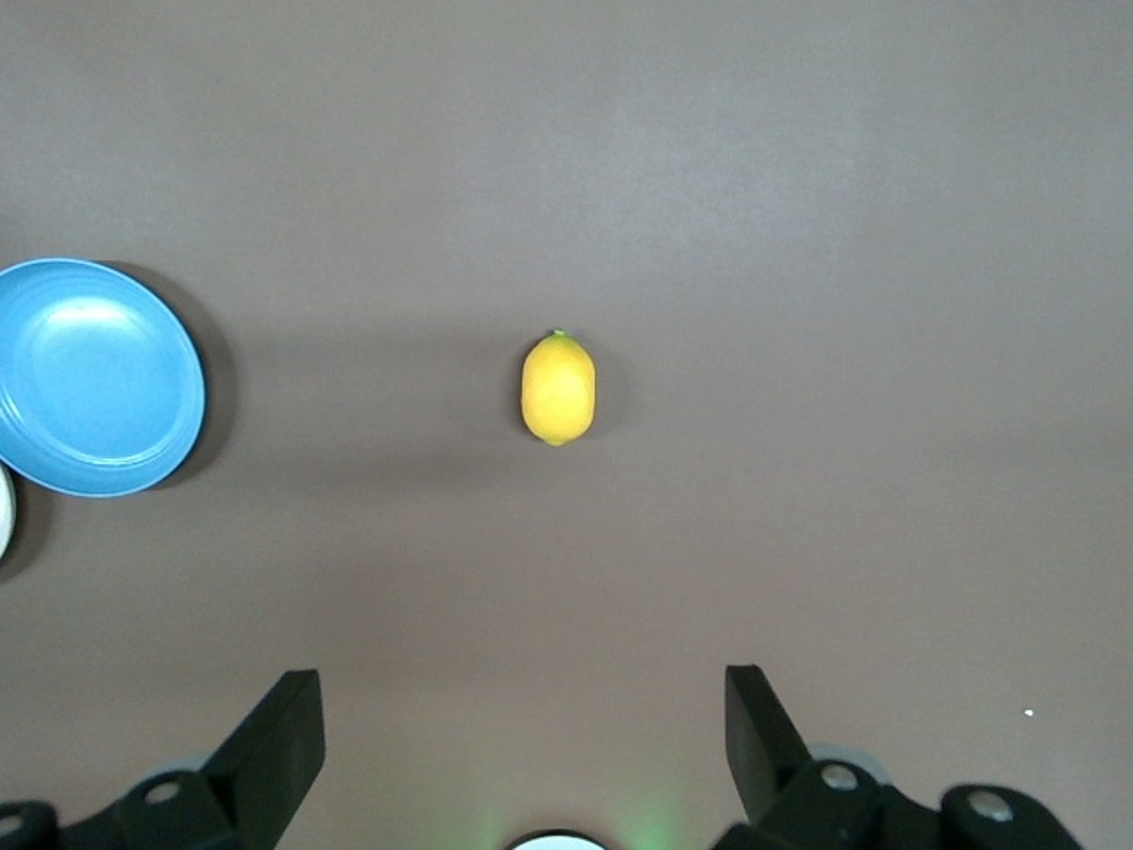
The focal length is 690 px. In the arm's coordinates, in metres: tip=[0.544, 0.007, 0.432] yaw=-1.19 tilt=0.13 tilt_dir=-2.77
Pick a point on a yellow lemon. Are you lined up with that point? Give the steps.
Yellow lemon: pixel (556, 367)
Going straight down, the gripper lands at: (552, 389)
Offset right in the image ≈ 0.004 m
Offset up in the image ≈ 0.017 m
Image right, in the arm's axes = (cos(yaw), sin(yaw)) = (cos(-1.19), sin(-1.19)) = (0.372, -0.928)
Image up, in the arm's axes = (-sin(yaw), cos(yaw)) = (0.928, 0.372)
Move = offset right × image right + offset up × image up = 0.004 × (0.372, -0.928) + 0.017 × (0.928, 0.372) = (0.017, 0.003) m
Target = tip + move = (0.544, 0.007) + (0.017, 0.003) = (0.561, 0.010) m
Length of the move = √(0.017² + 0.003²) = 0.017 m
Lined up (within 0.02 m)? 0.017 < 0.02, so yes
